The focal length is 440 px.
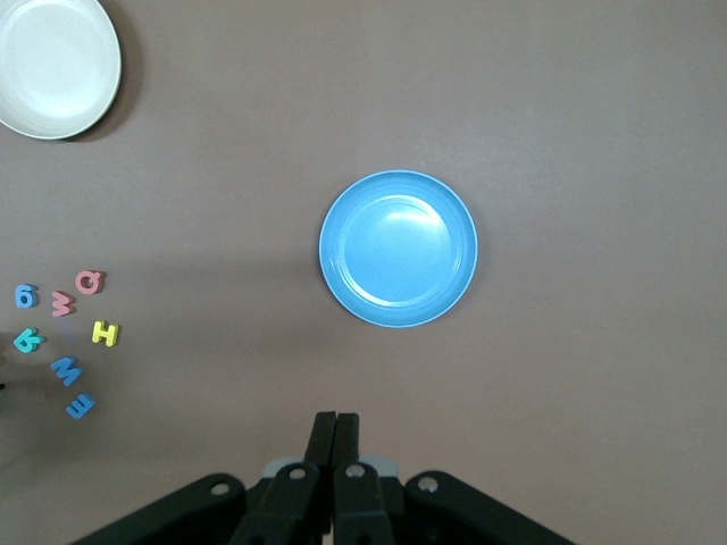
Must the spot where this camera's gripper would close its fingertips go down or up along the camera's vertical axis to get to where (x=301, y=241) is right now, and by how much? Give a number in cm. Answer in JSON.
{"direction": "up", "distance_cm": 10.3}

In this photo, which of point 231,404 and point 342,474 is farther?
point 231,404

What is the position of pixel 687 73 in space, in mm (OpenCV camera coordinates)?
(387, -242, 523)

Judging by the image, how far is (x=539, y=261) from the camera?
56.5 centimetres

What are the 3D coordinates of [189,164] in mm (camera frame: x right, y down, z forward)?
(-232, -145, 574)

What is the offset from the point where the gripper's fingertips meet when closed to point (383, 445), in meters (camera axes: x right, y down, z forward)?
(0.035, 0.180, 0.449)

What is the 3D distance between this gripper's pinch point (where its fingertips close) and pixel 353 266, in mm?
413

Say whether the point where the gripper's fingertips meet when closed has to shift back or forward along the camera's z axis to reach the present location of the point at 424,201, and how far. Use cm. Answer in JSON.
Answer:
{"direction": "forward", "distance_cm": 39.0}

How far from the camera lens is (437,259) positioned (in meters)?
0.565

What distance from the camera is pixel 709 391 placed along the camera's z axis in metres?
0.576

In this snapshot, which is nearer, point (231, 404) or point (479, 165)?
point (479, 165)

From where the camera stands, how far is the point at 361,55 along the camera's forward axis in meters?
0.543

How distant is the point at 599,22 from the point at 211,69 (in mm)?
479

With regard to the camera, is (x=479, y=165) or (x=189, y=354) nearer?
(x=479, y=165)

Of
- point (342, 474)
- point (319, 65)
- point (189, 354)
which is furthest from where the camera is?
point (189, 354)

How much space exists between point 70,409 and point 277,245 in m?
0.387

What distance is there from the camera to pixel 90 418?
2.080 ft

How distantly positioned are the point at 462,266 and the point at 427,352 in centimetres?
12.6

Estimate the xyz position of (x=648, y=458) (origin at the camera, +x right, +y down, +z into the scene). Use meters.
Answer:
(0.385, 0.251, 0.593)

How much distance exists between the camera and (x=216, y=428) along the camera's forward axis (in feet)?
2.047

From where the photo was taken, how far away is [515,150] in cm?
54.8

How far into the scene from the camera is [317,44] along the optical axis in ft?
1.784

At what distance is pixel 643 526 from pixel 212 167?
2.516ft

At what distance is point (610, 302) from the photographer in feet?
1.860

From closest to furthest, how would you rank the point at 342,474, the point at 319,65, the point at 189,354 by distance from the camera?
the point at 342,474, the point at 319,65, the point at 189,354

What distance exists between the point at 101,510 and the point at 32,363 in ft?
0.797

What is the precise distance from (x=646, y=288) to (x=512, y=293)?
6.74 inches
